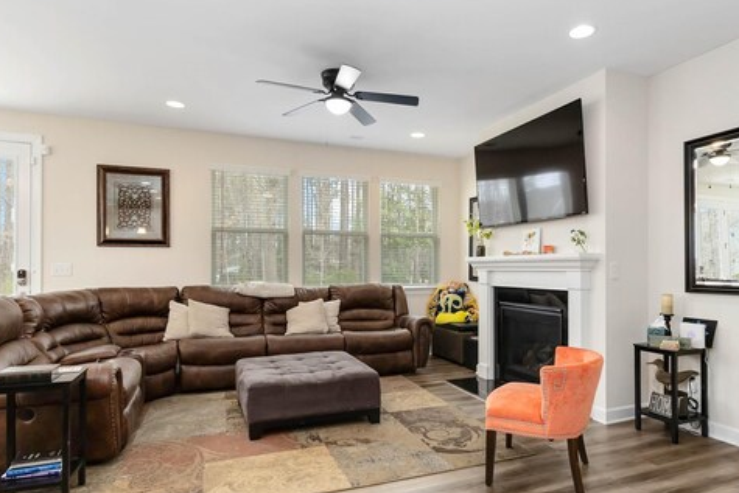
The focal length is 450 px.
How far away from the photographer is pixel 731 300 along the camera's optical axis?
299cm

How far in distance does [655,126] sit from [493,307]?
7.39 feet

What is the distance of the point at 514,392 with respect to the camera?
263cm

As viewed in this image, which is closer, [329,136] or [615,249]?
[615,249]

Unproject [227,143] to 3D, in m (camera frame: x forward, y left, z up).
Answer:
(5.70, 1.68, 1.22)

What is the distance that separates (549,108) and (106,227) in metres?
4.77

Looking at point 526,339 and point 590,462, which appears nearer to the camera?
point 590,462

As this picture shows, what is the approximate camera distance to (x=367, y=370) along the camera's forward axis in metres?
3.50

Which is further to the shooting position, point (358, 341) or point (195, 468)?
point (358, 341)

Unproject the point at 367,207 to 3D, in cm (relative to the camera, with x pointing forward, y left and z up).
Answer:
(616, 0, 51)

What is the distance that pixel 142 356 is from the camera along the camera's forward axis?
413 cm

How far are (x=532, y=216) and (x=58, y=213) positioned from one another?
4892 millimetres

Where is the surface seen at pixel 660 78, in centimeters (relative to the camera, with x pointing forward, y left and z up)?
(359, -237, 136)

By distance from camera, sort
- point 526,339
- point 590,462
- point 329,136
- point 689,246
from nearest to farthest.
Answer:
point 590,462, point 689,246, point 526,339, point 329,136

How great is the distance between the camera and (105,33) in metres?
3.29

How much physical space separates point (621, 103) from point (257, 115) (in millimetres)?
3469

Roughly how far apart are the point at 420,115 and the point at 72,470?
4022 mm

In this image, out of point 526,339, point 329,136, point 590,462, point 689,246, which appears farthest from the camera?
point 329,136

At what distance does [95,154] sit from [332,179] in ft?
8.54

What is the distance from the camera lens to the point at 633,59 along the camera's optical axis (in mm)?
3373

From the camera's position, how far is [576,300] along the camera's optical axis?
11.9 ft

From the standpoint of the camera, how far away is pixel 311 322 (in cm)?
516

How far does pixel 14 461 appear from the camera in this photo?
2503 mm
